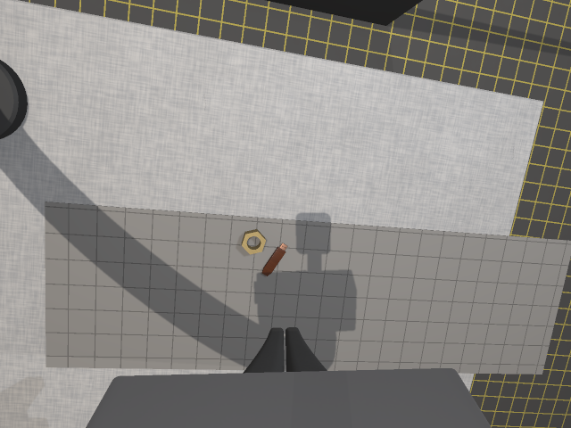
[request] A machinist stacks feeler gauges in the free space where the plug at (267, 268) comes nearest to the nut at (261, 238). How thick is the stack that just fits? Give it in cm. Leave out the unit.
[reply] 1.6
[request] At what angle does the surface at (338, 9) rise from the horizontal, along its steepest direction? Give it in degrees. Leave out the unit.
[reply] 90
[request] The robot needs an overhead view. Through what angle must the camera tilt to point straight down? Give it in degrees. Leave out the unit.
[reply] 14
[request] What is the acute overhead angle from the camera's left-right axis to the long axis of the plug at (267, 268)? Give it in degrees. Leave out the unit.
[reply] 55
